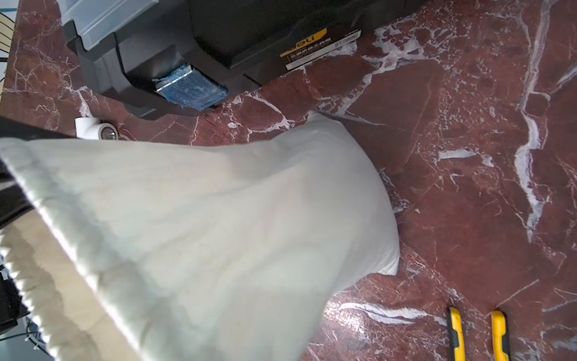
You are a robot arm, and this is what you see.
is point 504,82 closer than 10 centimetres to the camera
no
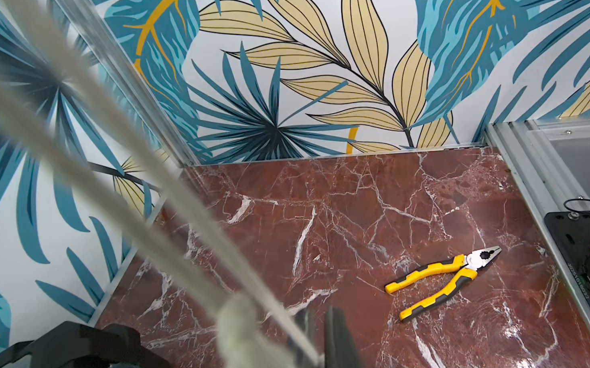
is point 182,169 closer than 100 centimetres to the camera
yes
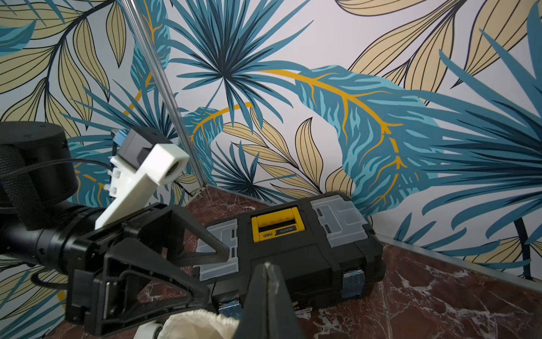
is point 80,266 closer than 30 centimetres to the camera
yes
